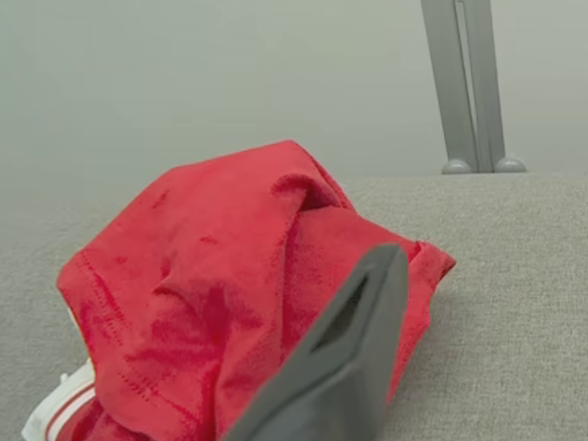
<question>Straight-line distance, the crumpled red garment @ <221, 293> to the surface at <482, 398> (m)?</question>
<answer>0.126</answer>
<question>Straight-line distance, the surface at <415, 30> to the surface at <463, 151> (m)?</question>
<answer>0.161</answer>
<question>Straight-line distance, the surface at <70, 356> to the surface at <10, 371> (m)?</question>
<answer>0.032</answer>
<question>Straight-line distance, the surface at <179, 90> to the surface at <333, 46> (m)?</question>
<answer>0.221</answer>
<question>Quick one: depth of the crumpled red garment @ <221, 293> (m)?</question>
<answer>0.287</answer>
